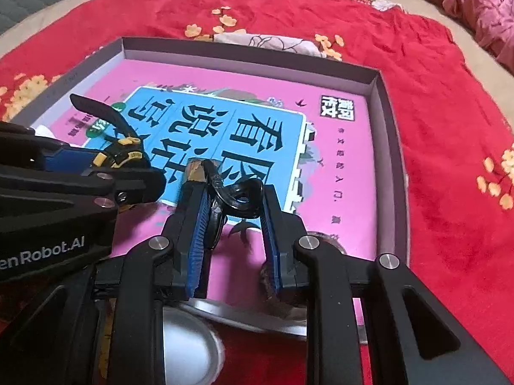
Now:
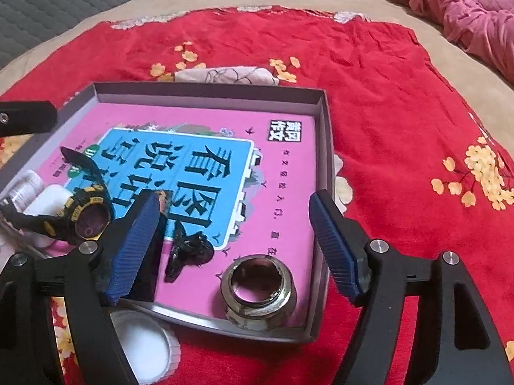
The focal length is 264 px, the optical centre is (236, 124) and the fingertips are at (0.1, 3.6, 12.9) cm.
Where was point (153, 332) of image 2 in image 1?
[191, 332]
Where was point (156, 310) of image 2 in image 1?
[199, 307]
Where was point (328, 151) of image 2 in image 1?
[391, 132]
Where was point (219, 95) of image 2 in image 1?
[266, 61]
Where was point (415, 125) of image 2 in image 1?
[459, 121]
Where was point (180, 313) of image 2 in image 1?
[224, 309]
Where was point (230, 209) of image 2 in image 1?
[285, 187]
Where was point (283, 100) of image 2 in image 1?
[335, 75]
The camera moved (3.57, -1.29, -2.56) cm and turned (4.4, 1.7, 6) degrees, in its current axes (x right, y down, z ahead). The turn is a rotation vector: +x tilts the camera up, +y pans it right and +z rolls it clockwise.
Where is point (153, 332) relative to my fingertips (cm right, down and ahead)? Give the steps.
In image 1: (191, 332)
Lens distortion: too large to triangulate
Depth by eye ~ 11.1 cm
Right of the camera ~ -4.8 cm
Down from the camera ~ 12.1 cm
From the fingertips = (right, down, depth) - fingertips = (-4.8, 12.1, 11.1) - (0.1, 3.6, 12.9) = (-4.9, 8.5, -1.8) cm
Between the fingers? no
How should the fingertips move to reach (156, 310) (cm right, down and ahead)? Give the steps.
In image 1: (199, 307)
Lens distortion: too large to triangulate
Depth by eye ~ 11.3 cm
Right of the camera ~ -4.4 cm
Down from the camera ~ 10.2 cm
From the fingertips = (right, down, depth) - fingertips = (-4.4, 10.2, 11.3) - (0.1, 3.6, 12.9) = (-4.5, 6.6, -1.6) cm
Between the fingers? no
